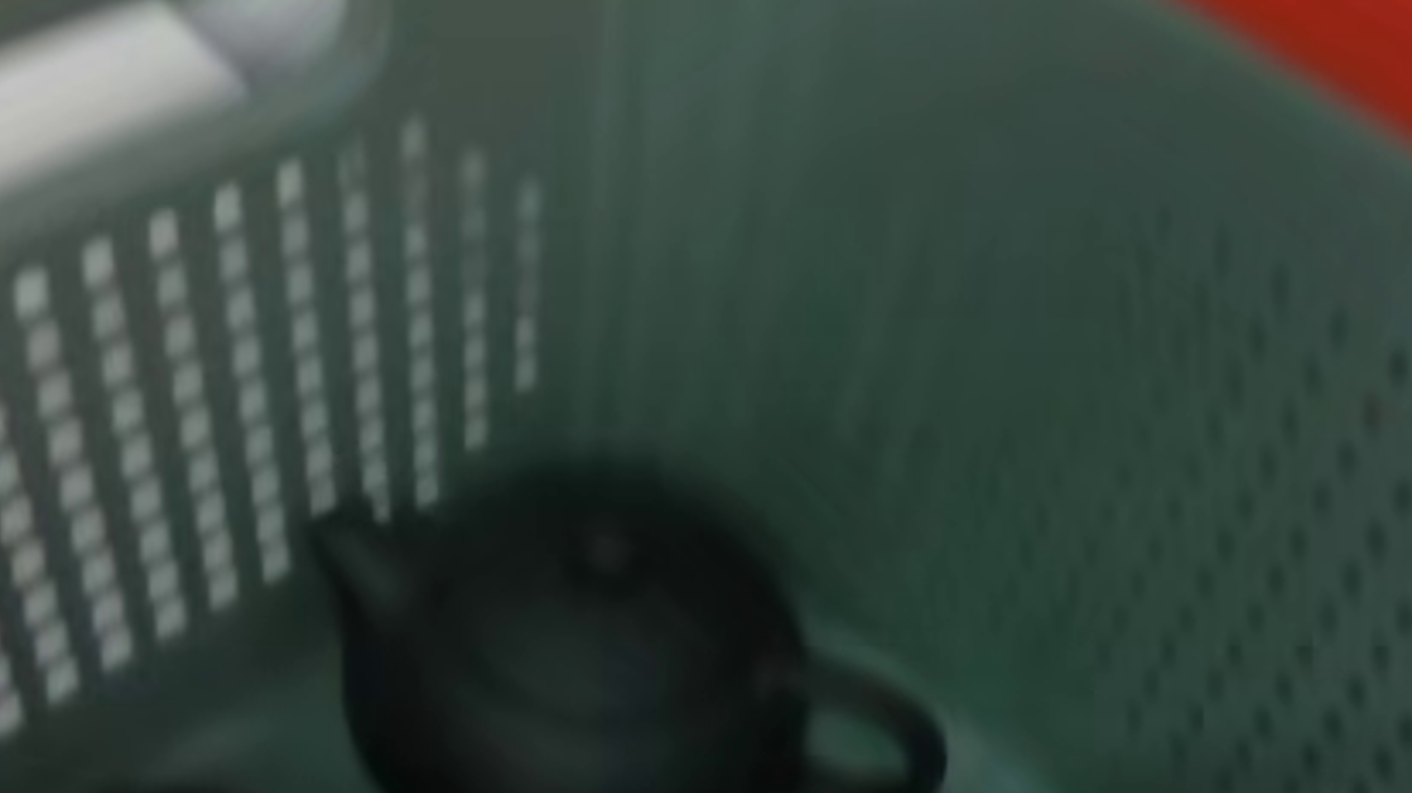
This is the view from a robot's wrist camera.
* **the round dark lid at (596, 593) physical width:** 6.0 centimeters.
* **estimated 3D distance, the round dark lid at (596, 593) to the dark teapot at (582, 678):** 1.5 centimeters.
